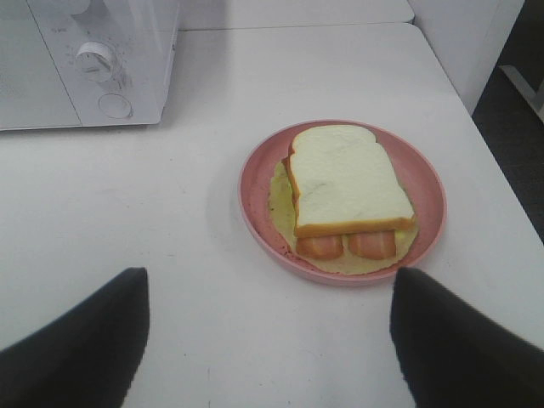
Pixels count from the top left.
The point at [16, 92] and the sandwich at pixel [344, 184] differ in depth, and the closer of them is the sandwich at pixel [344, 184].
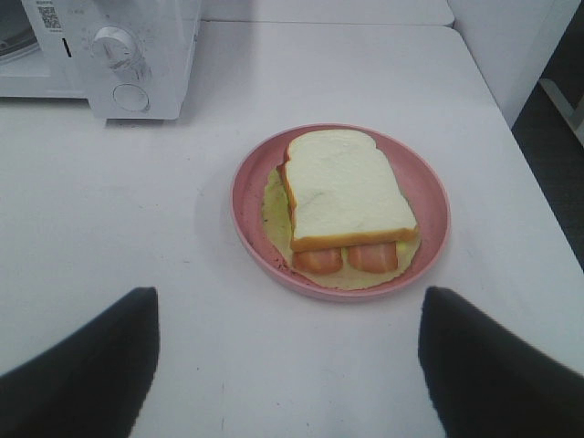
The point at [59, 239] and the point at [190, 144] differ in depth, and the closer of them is the point at [59, 239].
